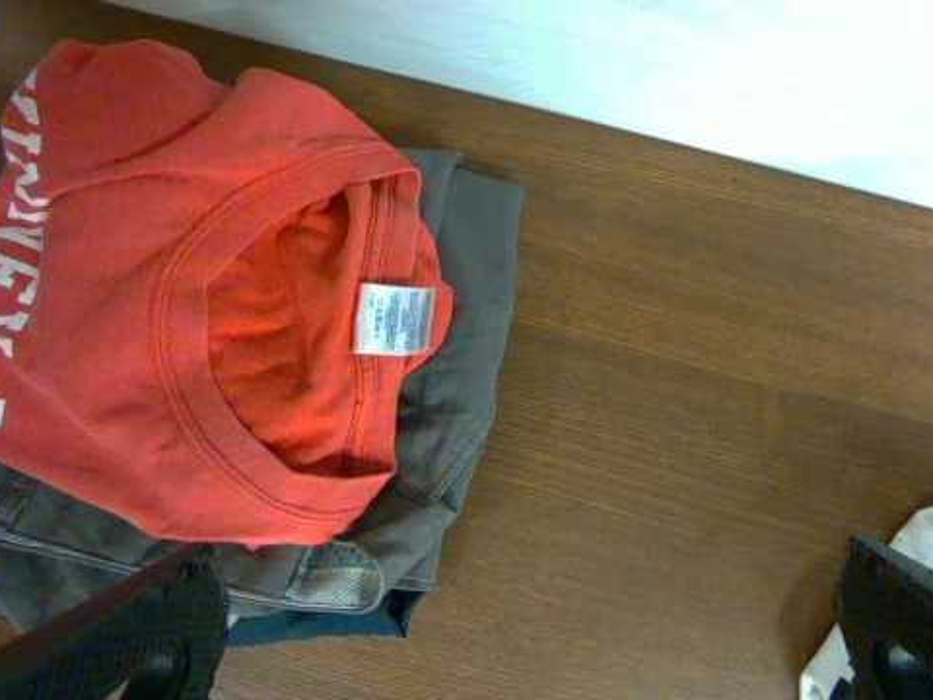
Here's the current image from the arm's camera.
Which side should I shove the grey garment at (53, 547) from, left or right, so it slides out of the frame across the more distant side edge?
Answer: left
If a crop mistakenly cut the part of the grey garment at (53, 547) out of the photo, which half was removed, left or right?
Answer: left
